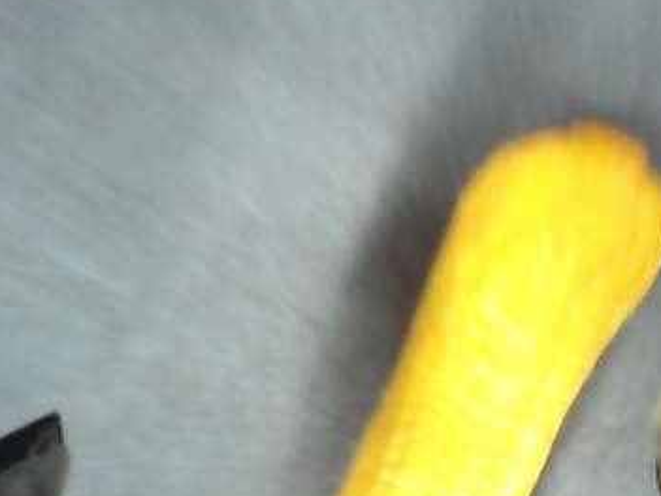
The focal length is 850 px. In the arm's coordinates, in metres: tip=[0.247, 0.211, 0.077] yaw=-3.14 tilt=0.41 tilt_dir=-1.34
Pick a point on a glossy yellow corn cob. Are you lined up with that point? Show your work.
Glossy yellow corn cob: at (498, 412)
Where the gripper would land: (382, 416)
Gap right in the image ≈ 0.021 m
Gap up in the image ≈ 0.003 m
Image right, in the arm's axes = (cos(yaw), sin(yaw)) = (cos(-3.14), sin(-3.14)) = (-1.000, -0.002)
Image up, in the arm's axes = (-sin(yaw), cos(yaw)) = (0.002, -1.000)
Move = gap right × image right + gap up × image up = 0.021 × (-1.000, -0.002) + 0.003 × (0.002, -1.000) = (-0.021, -0.003) m
Target = tip + move = (0.247, 0.211) + (-0.021, -0.003) = (0.226, 0.208) m
Length of the move = √((-0.021)² + (-0.003)²) = 0.021 m
Lined up (within 0.02 m)? 0.021 ≥ 0.02, so no
